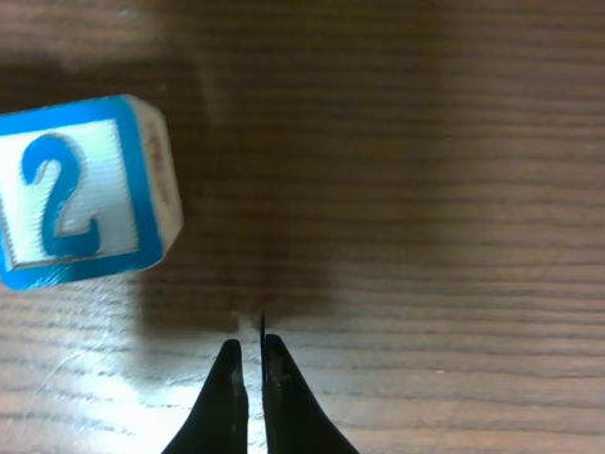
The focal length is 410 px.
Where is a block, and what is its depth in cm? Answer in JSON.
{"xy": [72, 165], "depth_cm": 6.9}
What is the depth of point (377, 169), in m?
0.101
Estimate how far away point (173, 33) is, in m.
0.094
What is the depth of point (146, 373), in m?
0.108
